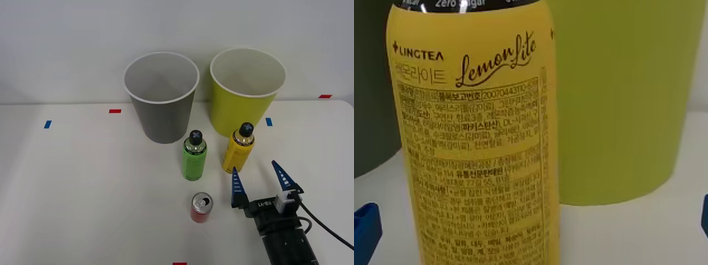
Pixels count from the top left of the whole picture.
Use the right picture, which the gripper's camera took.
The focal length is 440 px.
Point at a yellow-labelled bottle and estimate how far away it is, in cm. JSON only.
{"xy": [477, 128], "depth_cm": 14.9}
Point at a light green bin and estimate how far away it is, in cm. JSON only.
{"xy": [612, 18], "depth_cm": 25.5}
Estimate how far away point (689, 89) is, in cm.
32.0
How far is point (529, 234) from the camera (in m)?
0.172
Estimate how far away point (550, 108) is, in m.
0.165
